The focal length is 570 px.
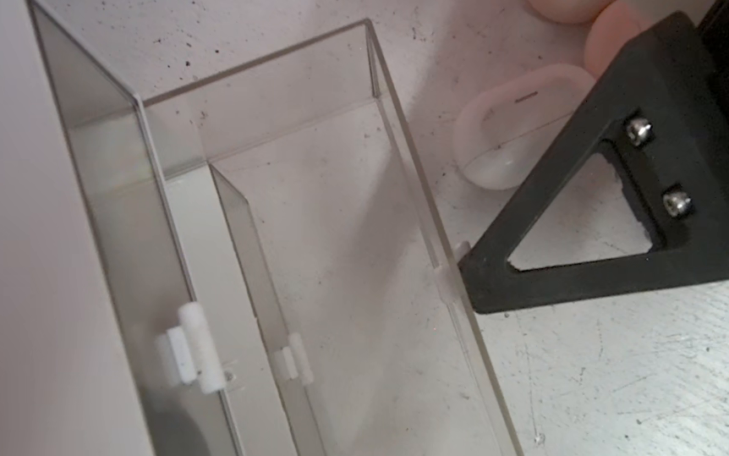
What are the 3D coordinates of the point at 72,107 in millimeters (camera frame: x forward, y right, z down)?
(128, -60, -23)

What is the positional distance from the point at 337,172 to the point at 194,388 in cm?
14.9

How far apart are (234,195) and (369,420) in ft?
0.349

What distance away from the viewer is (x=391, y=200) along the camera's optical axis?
0.852 ft

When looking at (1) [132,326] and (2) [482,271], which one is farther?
(2) [482,271]

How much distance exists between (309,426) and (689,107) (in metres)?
0.170

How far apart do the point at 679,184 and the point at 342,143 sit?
0.155m

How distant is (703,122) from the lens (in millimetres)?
142

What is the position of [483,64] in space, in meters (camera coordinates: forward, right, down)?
(0.270, 0.056, -0.069)

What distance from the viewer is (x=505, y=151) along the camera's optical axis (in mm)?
239

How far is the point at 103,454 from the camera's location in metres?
0.105

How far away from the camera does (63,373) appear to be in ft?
0.360

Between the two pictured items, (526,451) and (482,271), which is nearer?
(482,271)

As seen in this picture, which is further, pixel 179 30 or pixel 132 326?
pixel 179 30

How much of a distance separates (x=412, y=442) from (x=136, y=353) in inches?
5.96

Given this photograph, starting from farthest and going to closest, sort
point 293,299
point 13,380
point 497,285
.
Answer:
point 293,299 → point 497,285 → point 13,380

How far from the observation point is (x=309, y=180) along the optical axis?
0.266 metres

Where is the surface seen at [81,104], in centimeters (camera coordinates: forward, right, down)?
(13.3, -6.1, -2.4)

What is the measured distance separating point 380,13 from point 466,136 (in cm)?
7.7

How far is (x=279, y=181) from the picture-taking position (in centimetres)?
26.7

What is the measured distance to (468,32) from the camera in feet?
0.899

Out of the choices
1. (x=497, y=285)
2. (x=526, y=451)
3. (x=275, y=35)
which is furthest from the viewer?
(x=275, y=35)

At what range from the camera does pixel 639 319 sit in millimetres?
235
